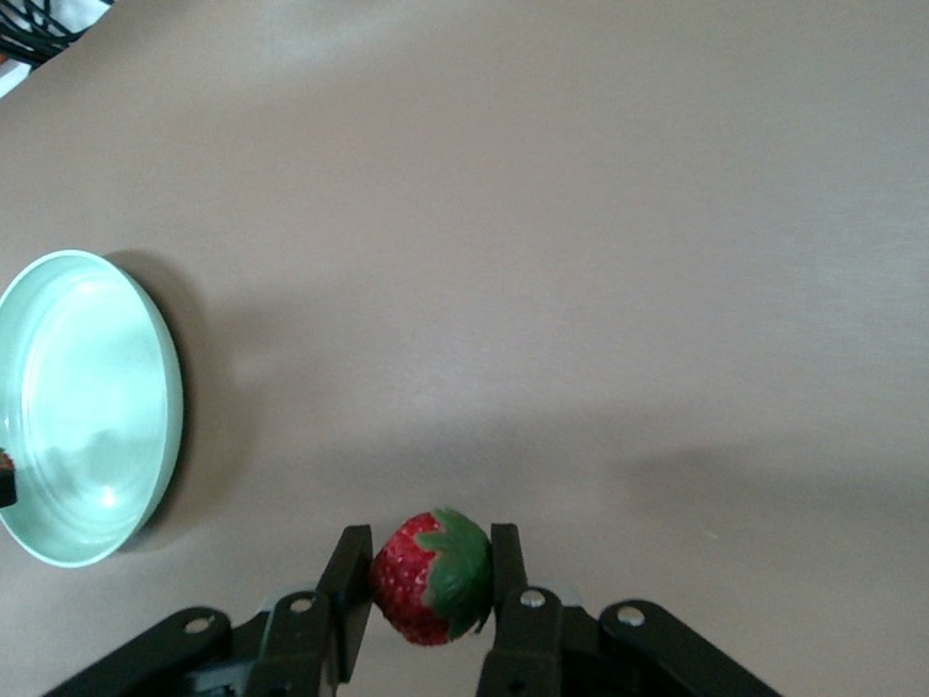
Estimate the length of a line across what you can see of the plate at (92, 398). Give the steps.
True span: about 18.9 cm
Opposite edges: (91, 254), (91, 562)
Span in pixels = 562 - 254 = 308 px
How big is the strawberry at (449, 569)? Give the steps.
True span: about 3.1 cm
Opposite edges: (380, 608), (489, 547)
Span in pixels = sqrt((489 - 380)^2 + (608 - 547)^2) = 125 px
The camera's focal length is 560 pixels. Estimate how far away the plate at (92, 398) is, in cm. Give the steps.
Depth = focal length * true span / span in pixels = 560 * 18.9 / 308 = 34.4 cm
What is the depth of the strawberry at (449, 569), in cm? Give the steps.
Depth = focal length * true span / span in pixels = 560 * 3.1 / 125 = 13.9 cm
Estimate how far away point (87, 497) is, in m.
0.372
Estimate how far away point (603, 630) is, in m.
0.108
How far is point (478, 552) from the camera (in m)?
0.142
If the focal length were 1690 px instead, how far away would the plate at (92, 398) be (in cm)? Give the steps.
Depth = focal length * true span / span in pixels = 1690 * 18.9 / 308 = 103.7 cm
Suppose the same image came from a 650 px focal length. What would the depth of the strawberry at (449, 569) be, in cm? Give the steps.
Depth = focal length * true span / span in pixels = 650 * 3.1 / 125 = 16.1 cm
